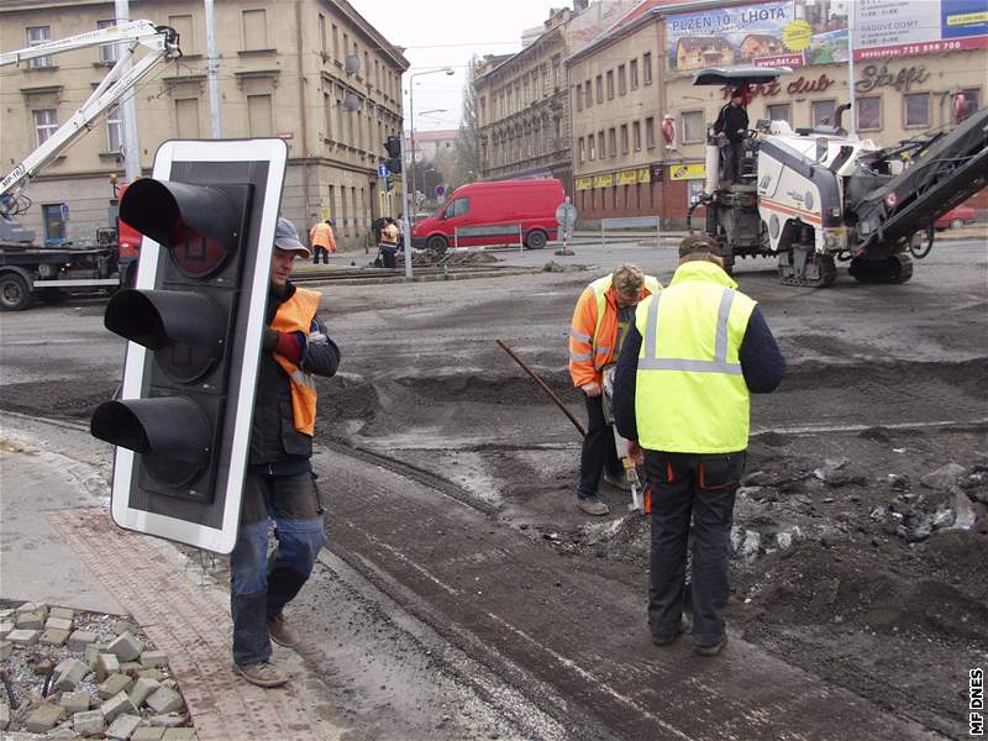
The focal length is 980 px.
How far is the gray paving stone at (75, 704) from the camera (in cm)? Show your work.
Edges: (59, 702), (91, 702)
Real size ≈ 12.1 cm
Size in the image = 91 - 59 = 32 px
Distance = focal length × real size / size in the image = 980 × 12.1 / 32 = 370.6 cm
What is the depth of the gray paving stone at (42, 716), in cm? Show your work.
Edges: (26, 729), (62, 707)
Real size ≈ 15.5 cm
Size in the image = √((62 - 26)² + (729 - 707)²) = 42 px
Distance = focal length × real size / size in the image = 980 × 15.5 / 42 = 361.7 cm
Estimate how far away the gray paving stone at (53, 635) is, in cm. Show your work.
Edges: (41, 635), (68, 638)
Real size ≈ 11.8 cm
Size in the image = √((68 - 41)² + (638 - 635)²) = 27 px
Distance = focal length × real size / size in the image = 980 × 11.8 / 27 = 428.3 cm
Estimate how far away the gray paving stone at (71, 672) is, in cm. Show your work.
Edges: (54, 670), (88, 670)
Real size ≈ 13.8 cm
Size in the image = 88 - 54 = 34 px
Distance = focal length × real size / size in the image = 980 × 13.8 / 34 = 397.8 cm
